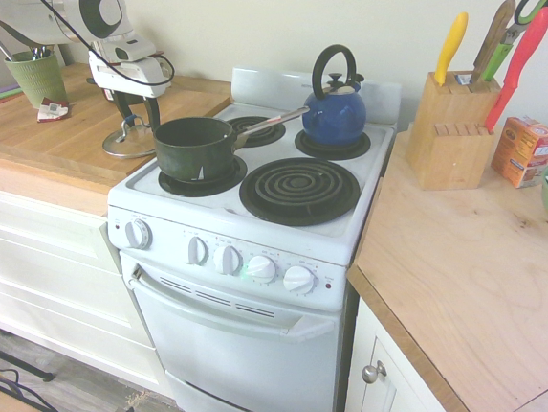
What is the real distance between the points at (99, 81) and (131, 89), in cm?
10.6
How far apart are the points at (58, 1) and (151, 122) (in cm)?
28.5
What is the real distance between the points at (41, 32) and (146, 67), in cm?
17.6
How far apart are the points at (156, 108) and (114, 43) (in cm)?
15.5
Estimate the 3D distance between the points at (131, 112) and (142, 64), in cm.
18.7
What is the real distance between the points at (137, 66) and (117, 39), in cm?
6.4
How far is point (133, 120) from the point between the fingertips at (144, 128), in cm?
4.3
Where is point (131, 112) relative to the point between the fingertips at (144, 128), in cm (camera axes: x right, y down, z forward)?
-3.4, -4.0, 0.5
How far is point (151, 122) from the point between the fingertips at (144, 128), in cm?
5.9
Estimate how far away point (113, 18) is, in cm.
66.6
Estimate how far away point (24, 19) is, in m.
0.62
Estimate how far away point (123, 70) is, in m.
0.78
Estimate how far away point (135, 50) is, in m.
0.72
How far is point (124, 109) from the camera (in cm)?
87.0
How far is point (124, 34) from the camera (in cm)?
73.9
